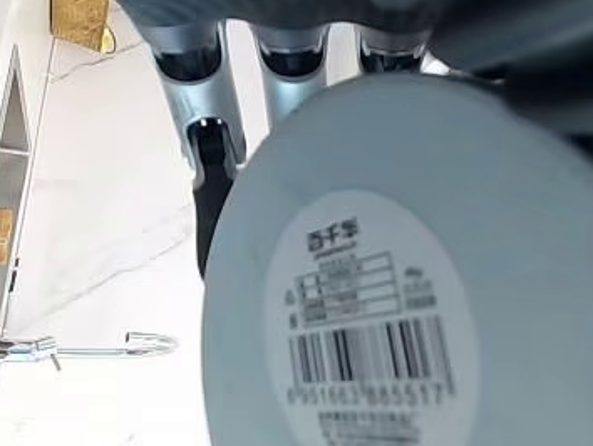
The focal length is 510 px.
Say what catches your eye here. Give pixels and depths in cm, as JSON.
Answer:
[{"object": "white sticker", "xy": [374, 337], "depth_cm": 8.4}]

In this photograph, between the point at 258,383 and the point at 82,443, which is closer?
the point at 258,383

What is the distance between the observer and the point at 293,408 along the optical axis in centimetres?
9.7

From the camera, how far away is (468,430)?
7.5cm

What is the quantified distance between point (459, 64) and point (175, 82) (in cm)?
7.3

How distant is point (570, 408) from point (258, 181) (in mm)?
65

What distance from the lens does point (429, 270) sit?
7.7cm

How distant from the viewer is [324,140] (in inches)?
3.53

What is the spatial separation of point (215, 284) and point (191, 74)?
47 mm

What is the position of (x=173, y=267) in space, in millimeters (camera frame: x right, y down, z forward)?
(-242, 86, 1088)

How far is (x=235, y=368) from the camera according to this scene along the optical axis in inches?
4.22

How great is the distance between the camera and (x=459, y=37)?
64 mm

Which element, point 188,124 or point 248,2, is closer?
point 248,2

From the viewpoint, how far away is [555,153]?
62mm

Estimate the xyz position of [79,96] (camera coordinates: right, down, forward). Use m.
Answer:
(-0.435, -0.261, 1.089)

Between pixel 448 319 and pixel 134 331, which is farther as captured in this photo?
pixel 134 331

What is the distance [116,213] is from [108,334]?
0.227m

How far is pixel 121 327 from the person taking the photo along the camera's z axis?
104.5cm
